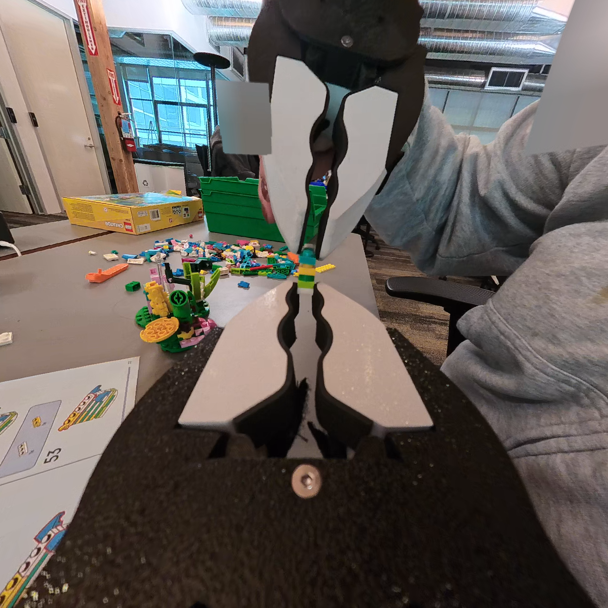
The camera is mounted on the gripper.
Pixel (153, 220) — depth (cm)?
Approximately 61.9 cm.
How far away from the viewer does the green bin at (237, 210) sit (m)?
Approximately 0.625 m.
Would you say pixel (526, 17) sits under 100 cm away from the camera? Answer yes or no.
No.
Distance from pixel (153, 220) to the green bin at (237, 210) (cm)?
Approximately 20.3 cm.
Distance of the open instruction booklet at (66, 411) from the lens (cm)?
Approximately 18.0 cm.
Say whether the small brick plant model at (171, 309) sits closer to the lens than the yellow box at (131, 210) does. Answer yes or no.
Yes.
